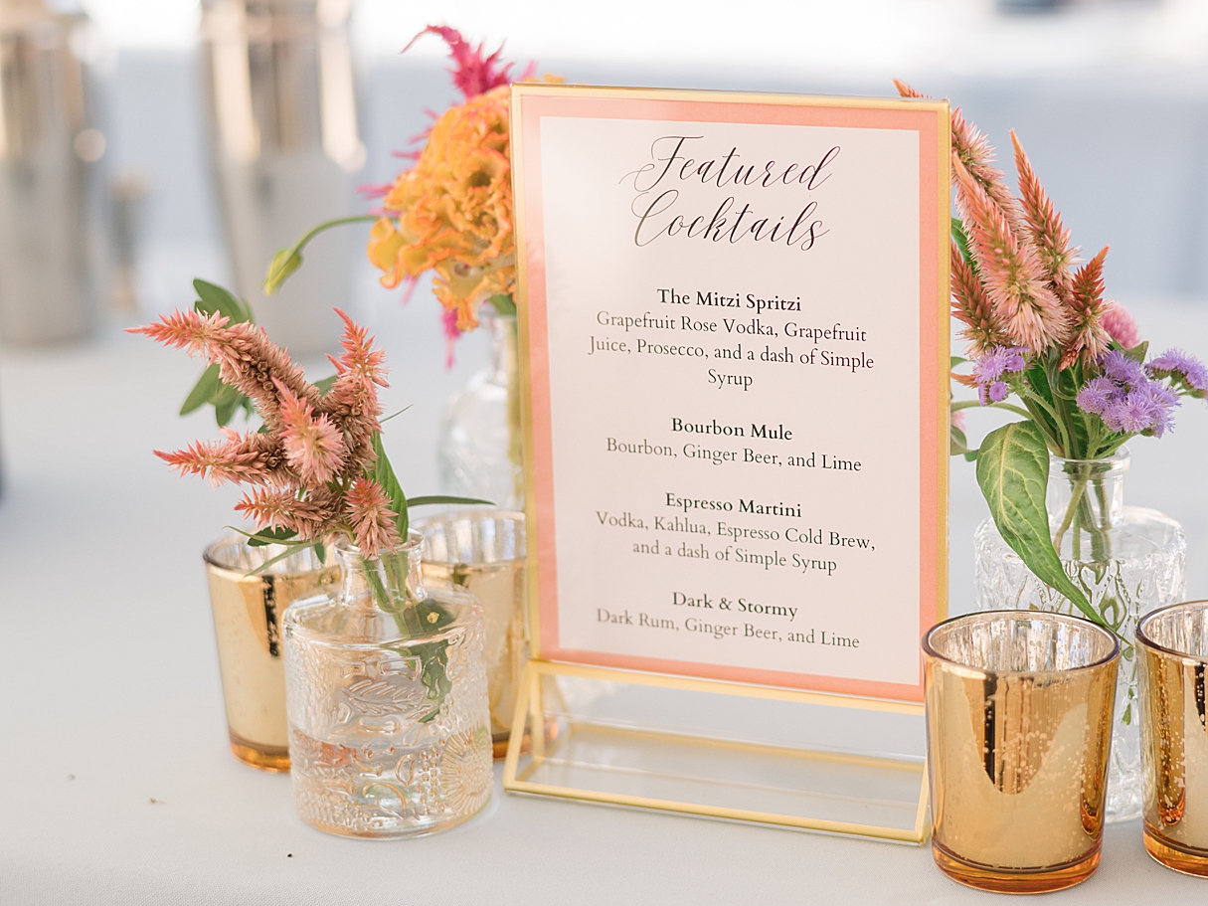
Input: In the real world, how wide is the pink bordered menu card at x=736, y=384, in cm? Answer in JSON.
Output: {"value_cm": 12.2}
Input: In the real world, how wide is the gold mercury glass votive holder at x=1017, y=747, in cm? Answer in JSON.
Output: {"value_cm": 4.7}
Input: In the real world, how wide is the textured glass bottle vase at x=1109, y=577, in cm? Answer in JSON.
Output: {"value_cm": 5.8}
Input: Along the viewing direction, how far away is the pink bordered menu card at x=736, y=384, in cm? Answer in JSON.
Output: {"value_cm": 67.1}
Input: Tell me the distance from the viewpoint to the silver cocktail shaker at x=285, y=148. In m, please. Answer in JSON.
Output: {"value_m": 1.176}
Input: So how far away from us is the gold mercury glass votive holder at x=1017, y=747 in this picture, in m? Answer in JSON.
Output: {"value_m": 0.597}
